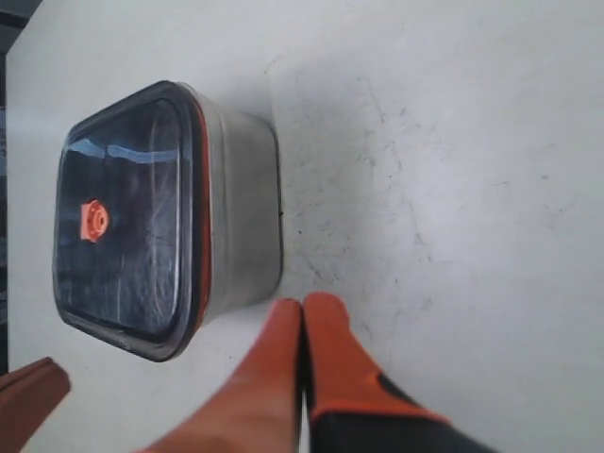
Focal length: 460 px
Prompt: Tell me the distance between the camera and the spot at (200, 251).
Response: 233 mm.

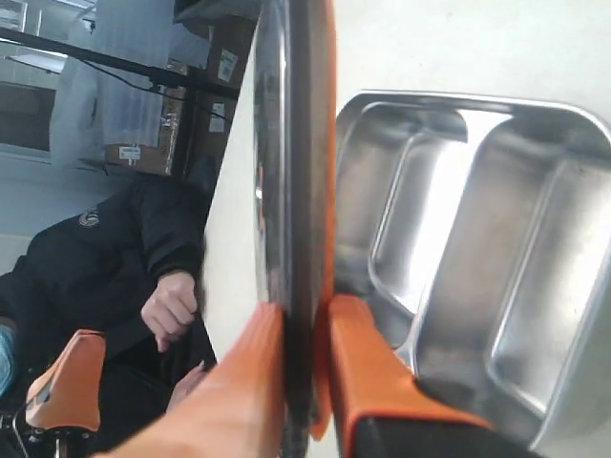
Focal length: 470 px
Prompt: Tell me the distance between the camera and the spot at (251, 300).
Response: 592 mm.

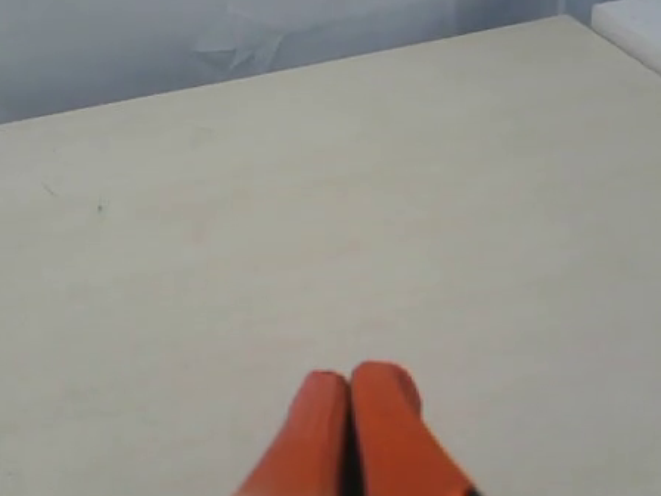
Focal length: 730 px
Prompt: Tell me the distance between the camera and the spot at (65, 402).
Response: 368 mm.

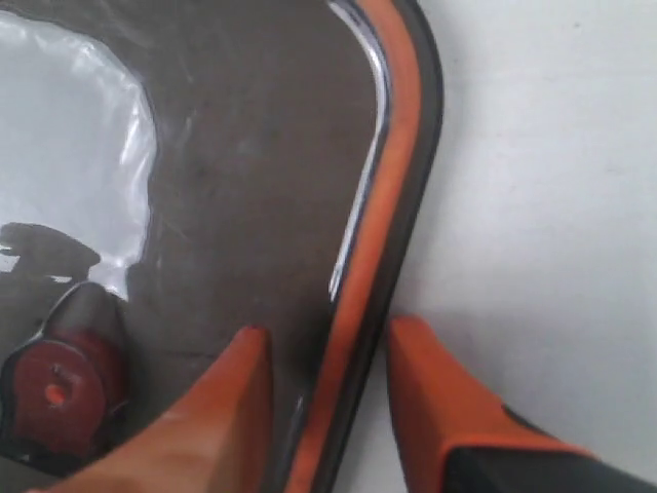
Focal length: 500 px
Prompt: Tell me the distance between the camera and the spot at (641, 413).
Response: 127 mm.

